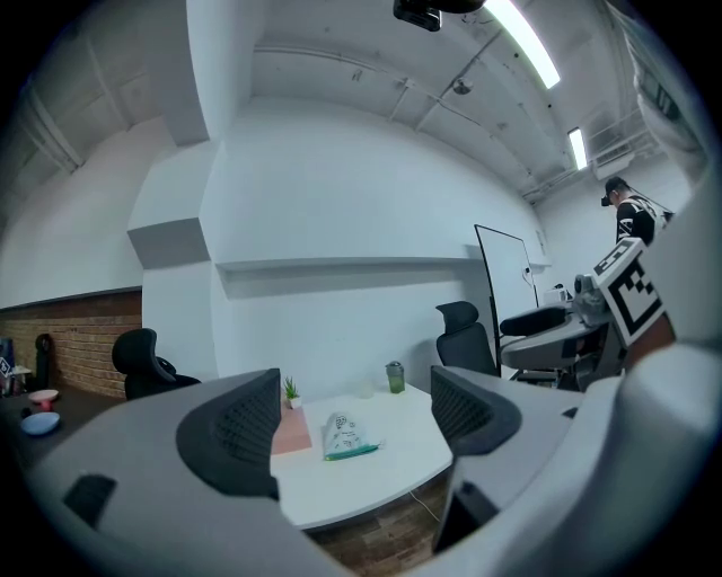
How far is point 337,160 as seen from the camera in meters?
0.980

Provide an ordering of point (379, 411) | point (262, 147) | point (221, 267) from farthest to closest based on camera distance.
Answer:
1. point (262, 147)
2. point (221, 267)
3. point (379, 411)

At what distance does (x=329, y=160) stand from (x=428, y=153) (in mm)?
1152

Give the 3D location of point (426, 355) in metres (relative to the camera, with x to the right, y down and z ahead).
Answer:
(0.475, 0.485, 1.120)

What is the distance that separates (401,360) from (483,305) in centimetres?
107.9

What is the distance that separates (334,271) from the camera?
39.06 inches

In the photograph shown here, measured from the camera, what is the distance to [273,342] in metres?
0.804

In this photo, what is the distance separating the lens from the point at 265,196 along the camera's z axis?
76.5 centimetres

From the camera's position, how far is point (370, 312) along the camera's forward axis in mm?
1027

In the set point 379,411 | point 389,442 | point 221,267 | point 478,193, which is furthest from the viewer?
point 478,193

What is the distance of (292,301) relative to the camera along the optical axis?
877 mm

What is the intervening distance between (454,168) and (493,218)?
30.09 inches

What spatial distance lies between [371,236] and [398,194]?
457mm

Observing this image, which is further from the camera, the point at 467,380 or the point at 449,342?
the point at 449,342

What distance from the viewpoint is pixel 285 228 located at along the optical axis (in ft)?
2.551

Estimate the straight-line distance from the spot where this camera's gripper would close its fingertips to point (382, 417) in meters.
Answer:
0.645

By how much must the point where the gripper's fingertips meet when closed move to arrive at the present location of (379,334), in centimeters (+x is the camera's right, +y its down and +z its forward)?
(11.1, 23.3, 91.3)

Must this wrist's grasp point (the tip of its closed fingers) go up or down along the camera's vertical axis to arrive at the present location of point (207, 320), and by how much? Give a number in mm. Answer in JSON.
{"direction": "down", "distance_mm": 84}

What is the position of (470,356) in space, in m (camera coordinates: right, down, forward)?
(0.627, 0.392, 0.828)

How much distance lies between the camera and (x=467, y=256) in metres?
1.264

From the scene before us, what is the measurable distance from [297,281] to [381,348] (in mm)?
642

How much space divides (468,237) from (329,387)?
5.199 feet

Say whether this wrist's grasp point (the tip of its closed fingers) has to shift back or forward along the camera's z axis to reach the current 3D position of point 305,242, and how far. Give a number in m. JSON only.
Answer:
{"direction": "forward", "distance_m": 0.688}

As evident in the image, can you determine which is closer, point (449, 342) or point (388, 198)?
point (449, 342)

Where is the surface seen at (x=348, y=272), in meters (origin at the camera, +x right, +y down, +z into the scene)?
(-0.074, -0.094, 1.021)

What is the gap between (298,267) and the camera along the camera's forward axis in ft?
3.018

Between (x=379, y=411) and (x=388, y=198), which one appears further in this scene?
(x=388, y=198)
